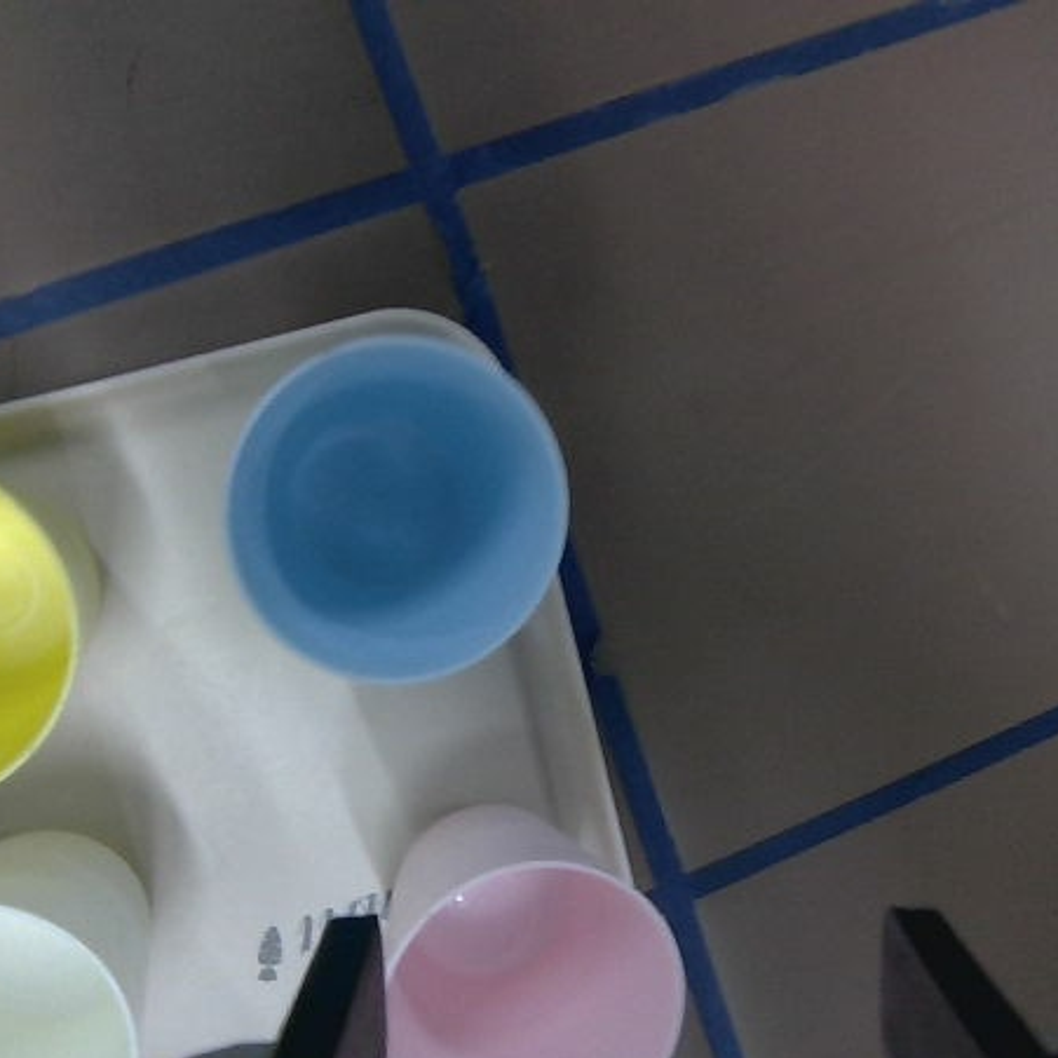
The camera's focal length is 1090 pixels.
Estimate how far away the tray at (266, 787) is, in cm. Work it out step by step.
Actual size ≈ 20.1 cm
Opposite edges: (75, 388), (241, 1043)
Size in pixels = √((241 - 75)² + (1043 - 388)²) = 676 px
Depth = focal length · actual size / size in pixels = 1090 · 20.1 / 676 = 32.4 cm
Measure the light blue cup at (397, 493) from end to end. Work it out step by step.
Actual size ≈ 7.8 cm
Opposite edges: (397, 336), (397, 681)
Size in pixels = 681 - 336 = 345 px
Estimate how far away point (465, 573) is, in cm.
30.7
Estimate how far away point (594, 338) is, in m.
0.338
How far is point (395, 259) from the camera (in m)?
0.323
